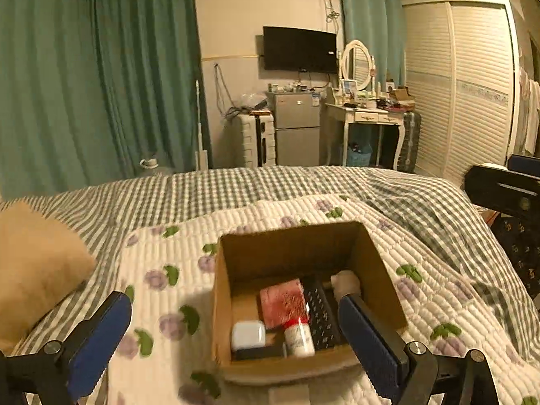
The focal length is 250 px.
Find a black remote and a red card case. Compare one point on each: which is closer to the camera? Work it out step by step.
Black remote: pixel (320, 321), depth ≈ 33.0 cm
Red card case: pixel (282, 301), depth ≈ 36.4 cm
Comparison: 33.0 < 36.4
Answer: black remote
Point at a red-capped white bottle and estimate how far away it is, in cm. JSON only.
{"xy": [299, 337], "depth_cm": 30.6}
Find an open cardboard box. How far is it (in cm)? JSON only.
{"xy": [383, 270], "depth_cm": 28.5}
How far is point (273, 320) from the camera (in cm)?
34.8
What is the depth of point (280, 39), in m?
1.794
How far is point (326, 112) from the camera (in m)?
2.148
